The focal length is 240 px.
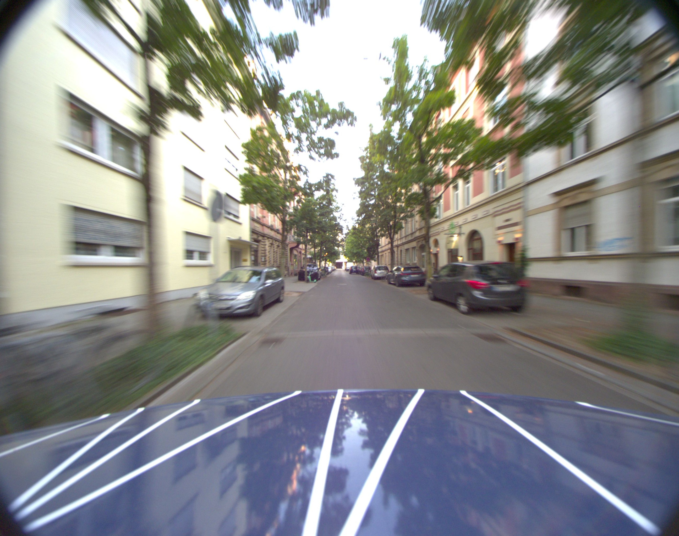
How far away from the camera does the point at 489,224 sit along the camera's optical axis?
43.5 ft

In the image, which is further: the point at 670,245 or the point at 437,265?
the point at 437,265

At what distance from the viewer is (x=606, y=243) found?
741 cm

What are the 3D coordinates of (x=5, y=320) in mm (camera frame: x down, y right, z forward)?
(996, -6662, 4742)

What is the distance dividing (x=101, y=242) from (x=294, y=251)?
2892cm

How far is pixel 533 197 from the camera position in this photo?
10.2 m

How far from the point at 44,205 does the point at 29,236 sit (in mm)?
780

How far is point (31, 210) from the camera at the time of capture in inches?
203

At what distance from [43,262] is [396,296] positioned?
1162cm

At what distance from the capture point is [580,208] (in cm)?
839

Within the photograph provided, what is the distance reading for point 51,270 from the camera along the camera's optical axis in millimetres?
5493

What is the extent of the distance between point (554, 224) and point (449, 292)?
548 cm

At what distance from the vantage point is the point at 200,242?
1143 cm

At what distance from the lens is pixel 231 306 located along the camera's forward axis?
20.8ft

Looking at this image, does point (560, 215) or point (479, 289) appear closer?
point (479, 289)

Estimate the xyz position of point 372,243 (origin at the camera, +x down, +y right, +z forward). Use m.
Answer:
(-3.73, 4.41, 33.23)

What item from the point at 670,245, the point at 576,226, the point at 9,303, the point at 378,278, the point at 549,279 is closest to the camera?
the point at 9,303

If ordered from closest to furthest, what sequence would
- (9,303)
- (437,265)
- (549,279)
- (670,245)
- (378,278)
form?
(9,303), (670,245), (549,279), (437,265), (378,278)

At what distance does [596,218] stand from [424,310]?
6.18 meters

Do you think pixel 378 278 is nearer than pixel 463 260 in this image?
No

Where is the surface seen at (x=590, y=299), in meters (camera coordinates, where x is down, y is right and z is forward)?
(0.95, 8.25, 7.88)

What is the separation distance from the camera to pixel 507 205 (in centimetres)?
1186

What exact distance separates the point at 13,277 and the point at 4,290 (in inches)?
11.3
